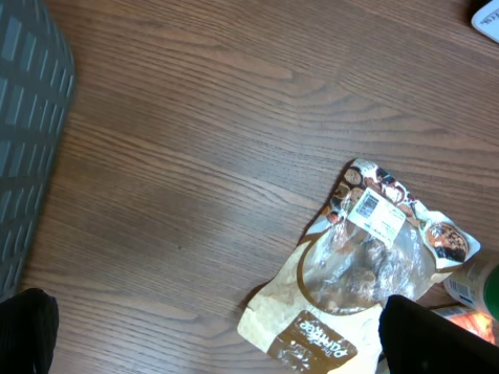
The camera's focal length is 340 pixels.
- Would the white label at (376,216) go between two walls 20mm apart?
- Nope
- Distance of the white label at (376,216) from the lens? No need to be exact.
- 346mm
